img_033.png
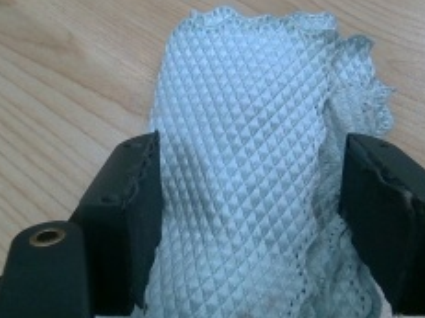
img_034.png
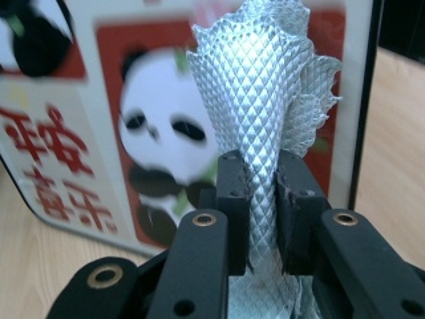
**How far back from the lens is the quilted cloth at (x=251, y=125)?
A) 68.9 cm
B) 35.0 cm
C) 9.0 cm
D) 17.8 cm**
C

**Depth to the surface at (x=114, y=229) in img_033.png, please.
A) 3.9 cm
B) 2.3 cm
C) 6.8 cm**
C

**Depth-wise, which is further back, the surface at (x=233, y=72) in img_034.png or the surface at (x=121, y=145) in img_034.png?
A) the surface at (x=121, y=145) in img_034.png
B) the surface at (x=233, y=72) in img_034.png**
A

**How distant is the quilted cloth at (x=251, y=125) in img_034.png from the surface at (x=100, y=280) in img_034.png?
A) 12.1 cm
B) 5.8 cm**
B

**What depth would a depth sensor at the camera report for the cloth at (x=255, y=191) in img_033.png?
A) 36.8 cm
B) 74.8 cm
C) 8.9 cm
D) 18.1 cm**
C

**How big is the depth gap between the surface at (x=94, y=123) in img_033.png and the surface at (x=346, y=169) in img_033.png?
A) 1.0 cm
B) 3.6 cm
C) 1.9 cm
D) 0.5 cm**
B

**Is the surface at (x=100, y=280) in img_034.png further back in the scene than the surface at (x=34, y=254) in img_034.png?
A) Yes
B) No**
B

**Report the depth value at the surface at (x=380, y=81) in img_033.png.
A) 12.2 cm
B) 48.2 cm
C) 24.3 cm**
A

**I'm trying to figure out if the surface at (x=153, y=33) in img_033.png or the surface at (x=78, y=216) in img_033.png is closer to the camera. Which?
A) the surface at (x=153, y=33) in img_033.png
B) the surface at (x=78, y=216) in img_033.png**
B

